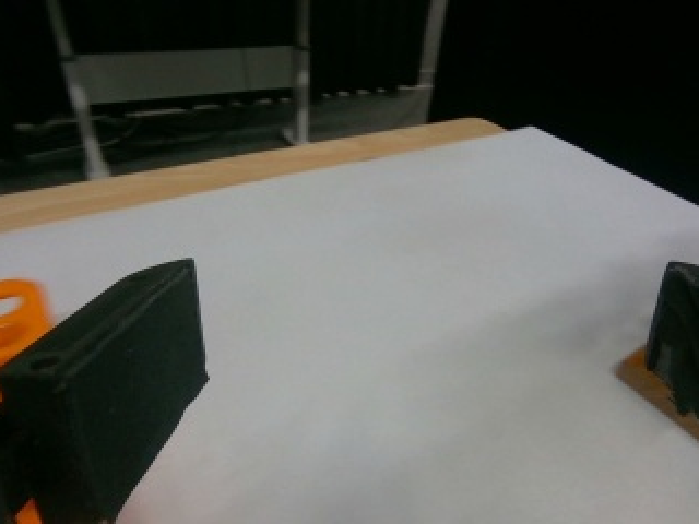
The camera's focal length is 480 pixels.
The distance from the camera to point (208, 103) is two hundred seventeen centimetres.
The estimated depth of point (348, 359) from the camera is twenty-nine centimetres.
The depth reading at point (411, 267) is thirty-six centimetres.
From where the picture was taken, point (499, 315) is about thirty-three centimetres away.
